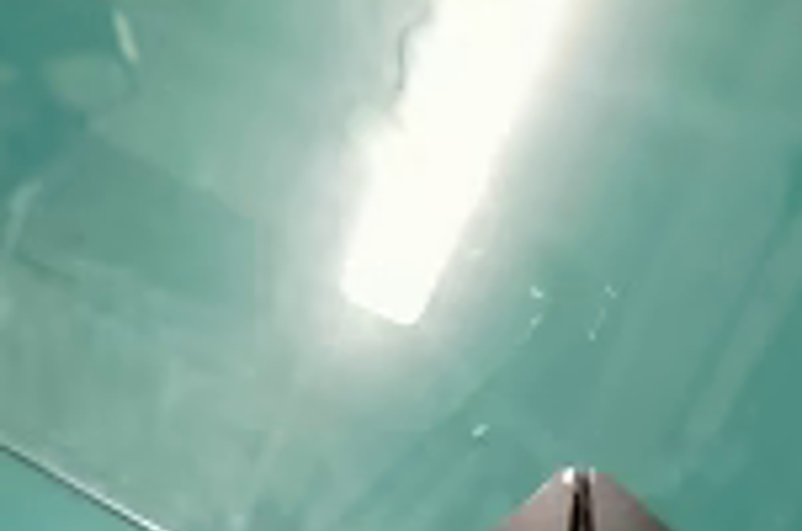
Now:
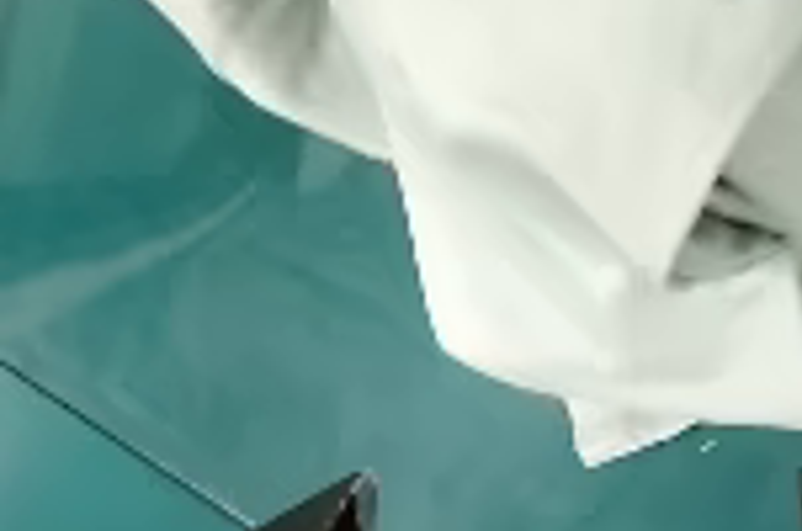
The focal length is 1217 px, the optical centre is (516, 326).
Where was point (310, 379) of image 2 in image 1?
[142, 359]
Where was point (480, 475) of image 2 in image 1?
[299, 437]
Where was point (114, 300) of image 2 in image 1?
out of view
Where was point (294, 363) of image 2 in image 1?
[127, 345]
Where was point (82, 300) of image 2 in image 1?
out of view
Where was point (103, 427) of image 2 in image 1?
out of view
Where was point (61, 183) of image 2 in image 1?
out of view
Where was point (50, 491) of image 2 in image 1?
out of view
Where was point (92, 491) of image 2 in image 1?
out of view
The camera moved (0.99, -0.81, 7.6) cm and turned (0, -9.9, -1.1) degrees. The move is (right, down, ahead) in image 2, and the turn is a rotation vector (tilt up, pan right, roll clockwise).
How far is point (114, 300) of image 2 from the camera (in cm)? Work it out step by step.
Match in image 1: out of view, so can't triangulate
Depth by eye: about 50.0 cm
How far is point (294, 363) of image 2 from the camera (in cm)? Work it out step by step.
Match in image 1: (127, 345)
Lens distortion: small
With the camera's turn undone = (127, 345) rotated by (0, 9.9, 1.1) degrees = (348, 339)
Shift in x = 348 - 294 = 54 px
Pixels from centre = 348 - 516 = -168 px
Depth = (focal length * move right - pixels from centre * move ahead) / shift = (1217 * 0.99 - (-168) * 7.6) / 54 = (1204.83 - (-1276.8)) / 54 = 2481.63 / 54 = 46.0 cm
